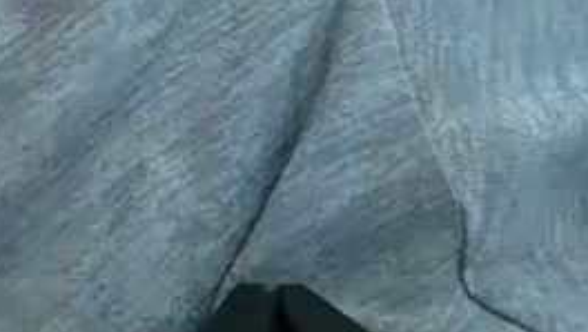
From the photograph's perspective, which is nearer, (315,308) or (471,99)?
(315,308)

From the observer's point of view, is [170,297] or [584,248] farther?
[584,248]

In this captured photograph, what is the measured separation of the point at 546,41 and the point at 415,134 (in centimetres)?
3.9

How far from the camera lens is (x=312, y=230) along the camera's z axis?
0.11m

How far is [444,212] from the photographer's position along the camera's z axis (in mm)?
118

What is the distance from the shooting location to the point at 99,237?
0.332 ft

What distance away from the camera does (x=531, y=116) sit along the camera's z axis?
5.13 inches

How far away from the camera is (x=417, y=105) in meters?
0.12

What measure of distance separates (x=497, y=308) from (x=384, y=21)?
5.0cm

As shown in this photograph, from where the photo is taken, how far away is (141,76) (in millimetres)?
109

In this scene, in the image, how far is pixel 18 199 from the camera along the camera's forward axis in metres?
0.10

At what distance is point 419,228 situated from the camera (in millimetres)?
117

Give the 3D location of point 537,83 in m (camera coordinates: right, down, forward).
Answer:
(0.043, -0.015, 0.135)

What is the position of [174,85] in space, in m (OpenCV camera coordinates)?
(-0.019, -0.012, 0.110)

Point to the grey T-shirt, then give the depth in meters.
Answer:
[346, 203], 0.112 meters

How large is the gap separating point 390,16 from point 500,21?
0.073 ft
